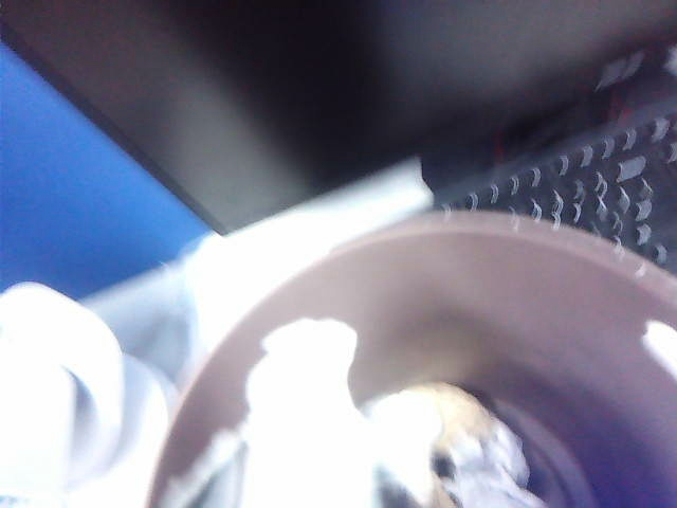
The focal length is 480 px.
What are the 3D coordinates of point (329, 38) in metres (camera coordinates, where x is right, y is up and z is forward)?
(-0.009, 0.114, 0.253)

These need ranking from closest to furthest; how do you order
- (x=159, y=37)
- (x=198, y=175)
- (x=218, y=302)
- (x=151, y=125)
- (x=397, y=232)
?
(x=397, y=232) < (x=159, y=37) < (x=151, y=125) < (x=198, y=175) < (x=218, y=302)

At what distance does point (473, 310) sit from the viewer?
225mm

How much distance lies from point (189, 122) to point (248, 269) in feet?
0.872

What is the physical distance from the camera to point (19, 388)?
0.344 metres

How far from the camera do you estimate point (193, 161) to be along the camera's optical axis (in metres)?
0.298

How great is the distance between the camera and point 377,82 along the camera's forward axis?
0.940 feet

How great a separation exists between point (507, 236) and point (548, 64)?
0.647 ft

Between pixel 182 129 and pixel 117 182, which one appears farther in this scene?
pixel 117 182

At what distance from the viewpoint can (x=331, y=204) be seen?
52.4 centimetres

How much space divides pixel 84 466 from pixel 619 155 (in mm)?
558

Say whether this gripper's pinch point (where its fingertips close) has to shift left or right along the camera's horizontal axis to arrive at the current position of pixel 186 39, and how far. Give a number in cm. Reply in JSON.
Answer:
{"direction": "left", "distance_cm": 6.8}

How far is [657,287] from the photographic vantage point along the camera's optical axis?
0.500 feet

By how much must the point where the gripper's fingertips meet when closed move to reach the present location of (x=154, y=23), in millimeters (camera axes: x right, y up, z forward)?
(-79, 144, 126)

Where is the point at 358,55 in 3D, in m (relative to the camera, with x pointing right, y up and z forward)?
(0.006, 0.111, 0.267)

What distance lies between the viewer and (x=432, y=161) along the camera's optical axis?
0.491 m

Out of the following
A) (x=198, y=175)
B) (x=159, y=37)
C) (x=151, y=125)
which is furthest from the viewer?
(x=198, y=175)

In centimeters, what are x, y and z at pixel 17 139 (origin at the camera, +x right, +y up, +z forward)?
(-27.9, 9.8, 40.8)

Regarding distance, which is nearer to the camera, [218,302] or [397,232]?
[397,232]

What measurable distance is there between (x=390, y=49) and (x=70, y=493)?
1.532ft

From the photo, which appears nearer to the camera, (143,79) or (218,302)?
(143,79)

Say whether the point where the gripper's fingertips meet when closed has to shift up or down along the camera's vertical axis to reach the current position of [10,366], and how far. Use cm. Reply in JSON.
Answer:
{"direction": "down", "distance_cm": 4.2}

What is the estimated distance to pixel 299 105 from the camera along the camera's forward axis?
0.284 meters

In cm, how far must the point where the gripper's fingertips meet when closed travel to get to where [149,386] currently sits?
44.8

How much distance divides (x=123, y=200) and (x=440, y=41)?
0.358m

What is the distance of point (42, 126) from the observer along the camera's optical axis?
1.320 ft

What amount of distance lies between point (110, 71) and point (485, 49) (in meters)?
0.208
